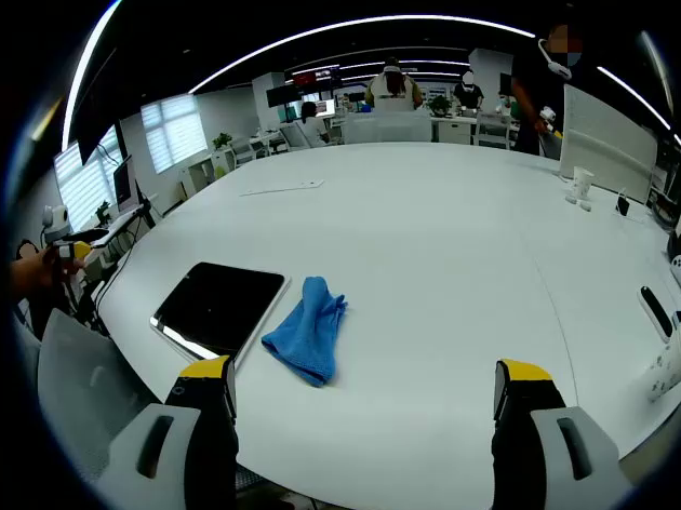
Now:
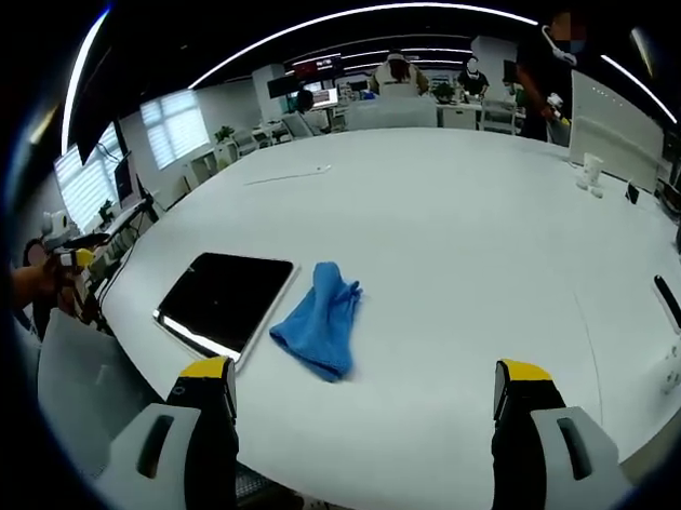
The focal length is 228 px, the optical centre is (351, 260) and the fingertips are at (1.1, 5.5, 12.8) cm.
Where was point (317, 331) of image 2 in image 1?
[305, 340]
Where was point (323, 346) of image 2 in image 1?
[310, 354]
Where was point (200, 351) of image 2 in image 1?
[195, 356]
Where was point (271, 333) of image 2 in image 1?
[263, 341]
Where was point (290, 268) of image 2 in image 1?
[281, 281]
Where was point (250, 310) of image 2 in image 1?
[243, 319]
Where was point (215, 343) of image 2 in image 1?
[208, 350]
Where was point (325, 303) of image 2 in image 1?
[312, 315]
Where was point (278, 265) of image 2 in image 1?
[270, 277]
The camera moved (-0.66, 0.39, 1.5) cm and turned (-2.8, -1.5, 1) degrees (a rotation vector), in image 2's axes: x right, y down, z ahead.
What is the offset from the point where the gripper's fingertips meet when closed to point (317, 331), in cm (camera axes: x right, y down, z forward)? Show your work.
Same point in image 1: (305, 340)
Lens distortion: small
Without the rotation = (305, 340) rotated by (2.8, 1.5, -1) degrees = (313, 328)
Disparity in x = 313 - 317 = -4 px, too small to triangulate
Estimated depth ≈ 18.8 cm
Right of the camera ≈ -3.0 cm
Down from the camera ≈ 6.1 cm
From the fingertips = (right, down, depth) - fingertips = (-3.0, 6.1, 18.8) - (1.1, 5.5, 12.8) = (-4.1, 0.6, 6.0) cm
Between the fingers? no
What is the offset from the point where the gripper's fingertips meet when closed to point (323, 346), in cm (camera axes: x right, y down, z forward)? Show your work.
Same point in image 1: (310, 354)
Lens distortion: small
Without the rotation = (310, 354) rotated by (2.8, 1.5, -1) degrees = (318, 341)
Disparity in x = 318 - 323 = -5 px, too small to triangulate
Estimated depth ≈ 17.9 cm
Right of the camera ≈ -2.4 cm
Down from the camera ≈ 7.2 cm
From the fingertips = (right, down, depth) - fingertips = (-2.4, 7.2, 17.9) - (1.1, 5.5, 12.8) = (-3.5, 1.7, 5.1) cm
Between the fingers? no
